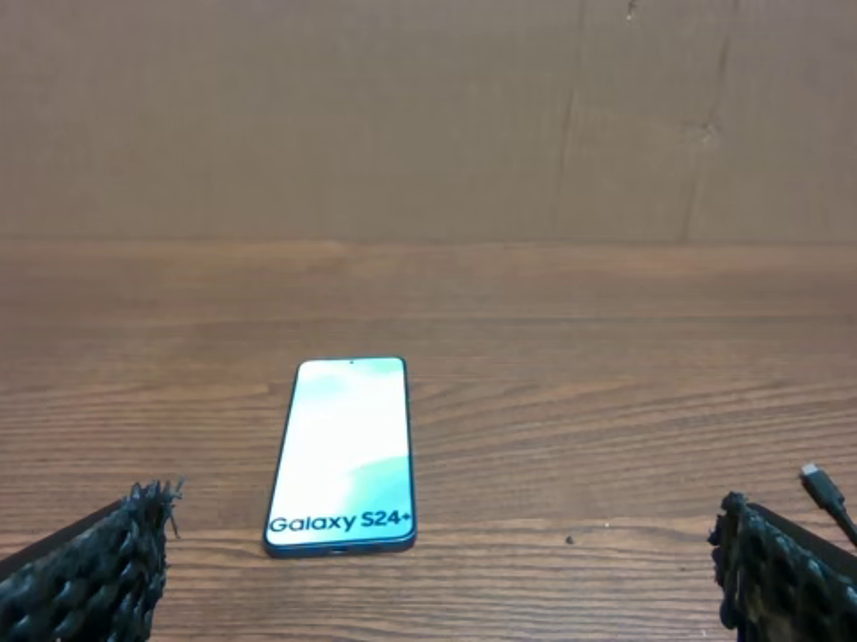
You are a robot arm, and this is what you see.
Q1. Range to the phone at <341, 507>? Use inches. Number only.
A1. 11.7

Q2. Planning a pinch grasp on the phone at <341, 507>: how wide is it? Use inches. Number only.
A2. 2.9

